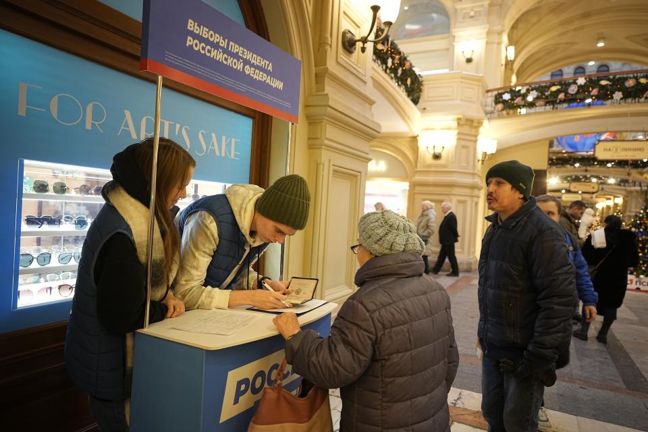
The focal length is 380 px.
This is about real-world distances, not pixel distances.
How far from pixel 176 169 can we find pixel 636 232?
1098 cm

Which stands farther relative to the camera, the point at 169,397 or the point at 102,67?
the point at 102,67

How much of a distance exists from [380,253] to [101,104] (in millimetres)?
1839

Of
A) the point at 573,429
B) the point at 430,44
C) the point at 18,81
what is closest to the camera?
the point at 18,81

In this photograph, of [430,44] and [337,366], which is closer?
[337,366]

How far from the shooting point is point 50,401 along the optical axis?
1.98 m

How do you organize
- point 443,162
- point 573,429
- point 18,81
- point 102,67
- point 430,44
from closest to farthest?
point 18,81 → point 102,67 → point 573,429 → point 443,162 → point 430,44

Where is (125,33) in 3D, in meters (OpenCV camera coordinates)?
(-1.17, -1.07, 2.23)

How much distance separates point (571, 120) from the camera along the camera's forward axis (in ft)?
34.9

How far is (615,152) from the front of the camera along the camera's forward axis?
9.38 meters

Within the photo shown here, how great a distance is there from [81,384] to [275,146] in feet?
8.07

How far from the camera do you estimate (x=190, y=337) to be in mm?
1342

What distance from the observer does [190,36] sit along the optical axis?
1.54 m

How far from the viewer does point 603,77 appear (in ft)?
33.4

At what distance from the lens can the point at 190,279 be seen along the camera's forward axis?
5.40 feet

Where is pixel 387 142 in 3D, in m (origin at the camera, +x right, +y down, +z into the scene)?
(1.82, -2.09, 10.81)

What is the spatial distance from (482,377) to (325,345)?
1450 mm

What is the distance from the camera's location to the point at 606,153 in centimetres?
946

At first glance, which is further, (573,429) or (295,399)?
(573,429)

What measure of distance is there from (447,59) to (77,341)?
13796mm

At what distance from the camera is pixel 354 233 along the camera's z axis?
14.2 feet

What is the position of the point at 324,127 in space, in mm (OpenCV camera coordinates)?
(3, -826, 3561)

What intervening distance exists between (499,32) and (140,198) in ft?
41.7
